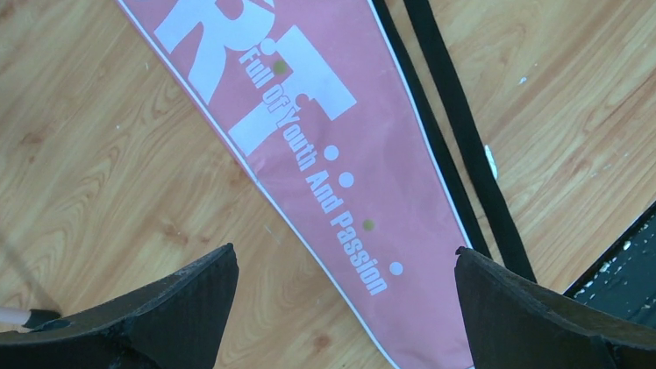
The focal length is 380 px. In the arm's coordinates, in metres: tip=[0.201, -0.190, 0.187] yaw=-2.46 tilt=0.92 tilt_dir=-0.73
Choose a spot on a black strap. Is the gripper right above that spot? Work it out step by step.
Black strap: pixel (434, 49)
Going straight down, the gripper lands at: (382, 234)
Error right in the picture: about 0.037 m
Error up in the picture: about 0.152 m
Picture right, in the arm's axes = (cos(yaw), sin(yaw)) = (cos(-2.46), sin(-2.46)) = (-0.777, -0.630)
Picture up, in the arm's axes = (-sin(yaw), cos(yaw)) = (0.630, -0.777)
Move = error right * picture right + error up * picture up = 0.037 * (-0.777, -0.630) + 0.152 * (0.630, -0.777) = (0.067, -0.141) m
New position = tip + move = (0.201, -0.190) + (0.067, -0.141) = (0.268, -0.331) m
Distance to move = sqrt(0.067^2 + (-0.141)^2) = 0.156 m
Lined up (within 0.02 m)? 0.156 >= 0.02, so no
